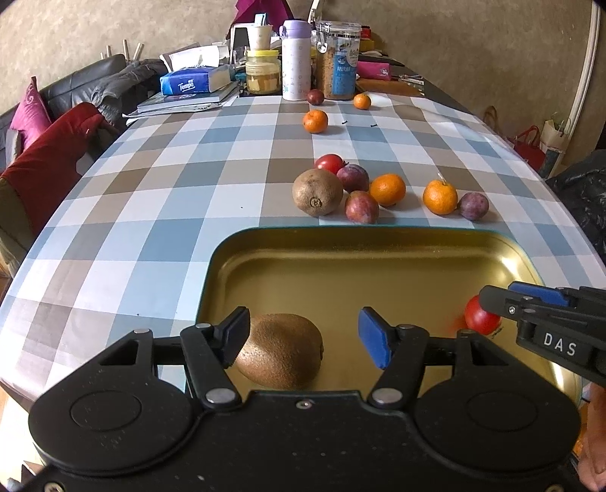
[request] Tell which is farther away: the point at <390, 206> or the point at <177, 267>.
[reply] The point at <390, 206>.
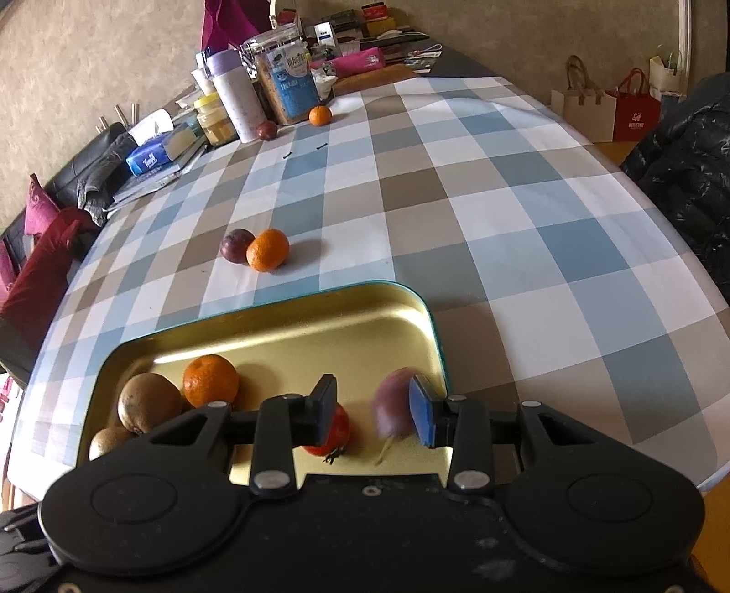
[request] Tell which is farther away: the point at <265, 63> or the point at <301, 377>.
[reply] The point at <265, 63>.
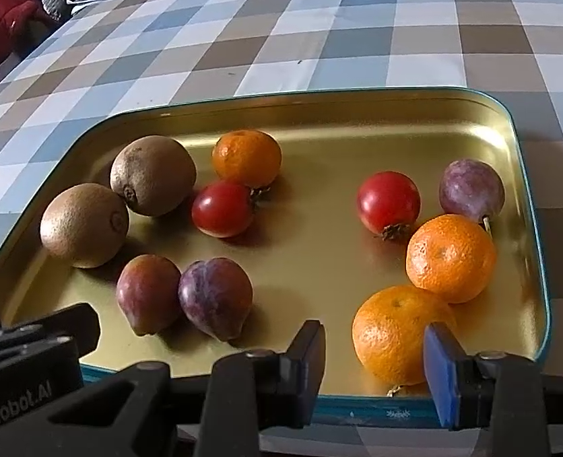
[request] Tell which is farther away: the point at <420, 401> or the point at <318, 198>.
[reply] The point at <318, 198>.
